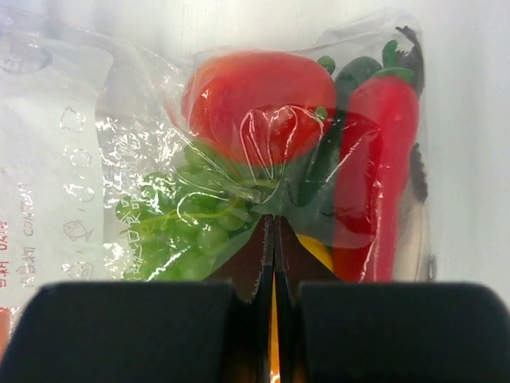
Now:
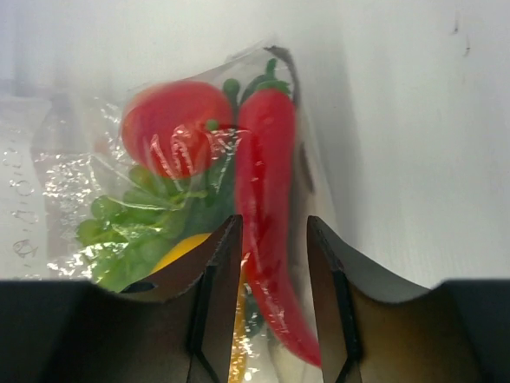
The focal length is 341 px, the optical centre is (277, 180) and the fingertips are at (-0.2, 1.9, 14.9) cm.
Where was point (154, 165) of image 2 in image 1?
[243, 149]
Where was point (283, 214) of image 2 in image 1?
[396, 226]
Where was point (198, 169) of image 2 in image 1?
[295, 162]
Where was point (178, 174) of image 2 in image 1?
[272, 163]
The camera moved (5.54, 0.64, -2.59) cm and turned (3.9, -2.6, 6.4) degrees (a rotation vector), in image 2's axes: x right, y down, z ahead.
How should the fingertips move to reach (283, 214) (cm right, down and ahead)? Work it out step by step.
In image 1: (396, 226)
Lens distortion: small
Corrected for the turn = (396, 226) rotated by (-3.9, 2.6, -6.4) degrees = (421, 236)
Parallax in x = 421 - 283 = 138 px
Pixels from centre = 421 - 277 = 144 px
Depth = (focal length * move right - pixels from centre * move ahead) / parallax = (341 * 5.54 - 144 * (-2.59)) / 138 = (1889.14 - (-372.96)) / 138 = 2262.1 / 138 = 16.4 cm
Right of the camera = (x - centre x) * depth / focal length = (283 - 277) * 16.4 / 341 = 0.3 cm
Down from the camera = (y - centre y) * depth / focal length = (214 - 180) * 16.4 / 341 = 1.6 cm
Offset = (right, down, depth) - fingertips = (0.3, 1.6, 16.4) - (-0.2, 1.9, 14.9) = (0.5, -0.3, 1.5) cm
Is that point where the fingertips would close? maybe
